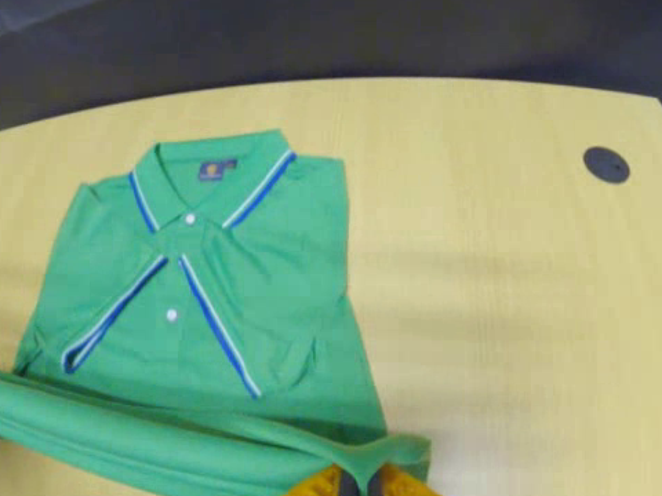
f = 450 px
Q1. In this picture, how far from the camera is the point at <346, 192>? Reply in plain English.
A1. 41.5 cm or so.

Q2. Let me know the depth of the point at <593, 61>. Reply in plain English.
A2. Maybe 42.9 cm.

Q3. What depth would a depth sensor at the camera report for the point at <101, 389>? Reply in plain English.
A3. The depth is 32.2 cm.

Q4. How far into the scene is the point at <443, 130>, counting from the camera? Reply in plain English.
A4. I'd say 45.3 cm.

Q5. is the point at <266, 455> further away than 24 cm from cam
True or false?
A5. false

